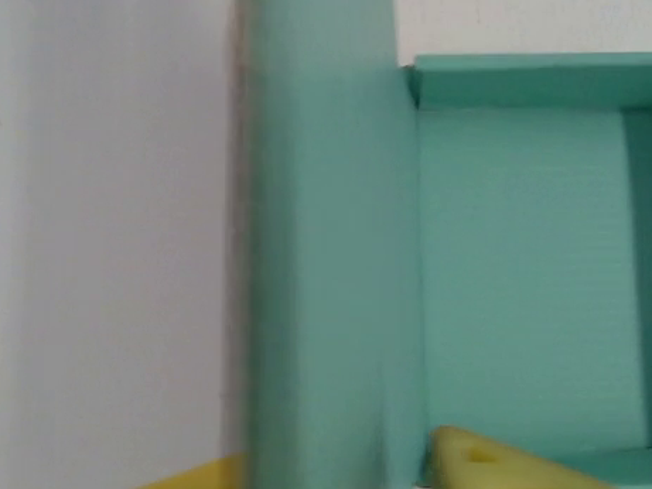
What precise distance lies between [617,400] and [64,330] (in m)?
0.22

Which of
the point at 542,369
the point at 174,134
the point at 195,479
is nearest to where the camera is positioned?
the point at 195,479

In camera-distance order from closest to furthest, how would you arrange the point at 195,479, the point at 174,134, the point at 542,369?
1. the point at 195,479
2. the point at 542,369
3. the point at 174,134

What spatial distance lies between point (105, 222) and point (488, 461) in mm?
205

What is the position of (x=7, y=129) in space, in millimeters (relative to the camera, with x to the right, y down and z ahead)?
(-139, -51, 254)

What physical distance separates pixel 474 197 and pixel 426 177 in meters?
0.02

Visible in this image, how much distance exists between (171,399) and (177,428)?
0.01m

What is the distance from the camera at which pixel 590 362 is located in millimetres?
204

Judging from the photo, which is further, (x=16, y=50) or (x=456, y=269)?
(x=16, y=50)

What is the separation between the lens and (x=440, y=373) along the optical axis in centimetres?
20.8

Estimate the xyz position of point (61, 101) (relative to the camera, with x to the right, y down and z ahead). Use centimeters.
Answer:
(-11.6, -6.3, 25.3)

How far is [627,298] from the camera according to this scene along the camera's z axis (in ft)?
0.68

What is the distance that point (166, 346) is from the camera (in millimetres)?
227

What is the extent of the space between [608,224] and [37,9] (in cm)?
26.9

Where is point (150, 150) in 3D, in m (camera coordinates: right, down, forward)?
(-0.075, -0.040, 0.244)

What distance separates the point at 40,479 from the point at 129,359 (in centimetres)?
5.7

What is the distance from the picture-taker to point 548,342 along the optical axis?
0.677 ft

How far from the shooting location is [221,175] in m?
0.24

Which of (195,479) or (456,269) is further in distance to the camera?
(456,269)

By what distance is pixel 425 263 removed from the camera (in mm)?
216

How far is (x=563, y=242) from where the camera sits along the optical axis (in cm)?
21.3

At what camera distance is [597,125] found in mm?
220

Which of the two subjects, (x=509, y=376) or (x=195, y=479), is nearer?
(x=195, y=479)
